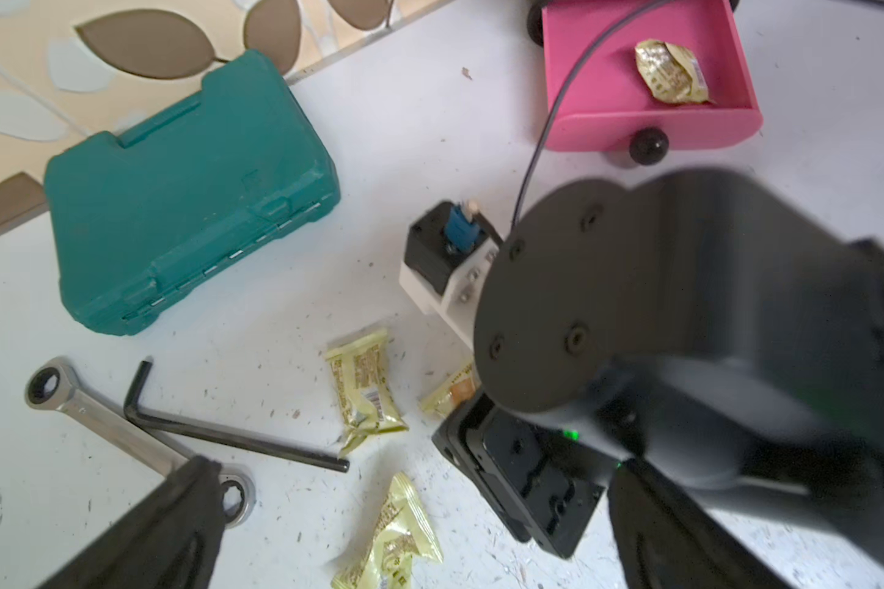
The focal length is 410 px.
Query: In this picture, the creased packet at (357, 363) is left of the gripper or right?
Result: left
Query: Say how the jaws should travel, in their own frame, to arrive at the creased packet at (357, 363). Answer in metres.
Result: left 0.047, then down 0.130, then forward 0.181
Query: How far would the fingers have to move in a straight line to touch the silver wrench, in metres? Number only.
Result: 0.399
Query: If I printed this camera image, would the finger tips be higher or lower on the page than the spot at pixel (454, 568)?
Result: Higher
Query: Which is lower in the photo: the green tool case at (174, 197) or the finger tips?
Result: The finger tips
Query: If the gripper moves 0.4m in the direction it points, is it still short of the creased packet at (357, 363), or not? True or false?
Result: False
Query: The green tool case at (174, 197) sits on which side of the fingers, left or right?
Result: left
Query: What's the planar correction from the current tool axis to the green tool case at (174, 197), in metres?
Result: left 0.214, then down 0.039
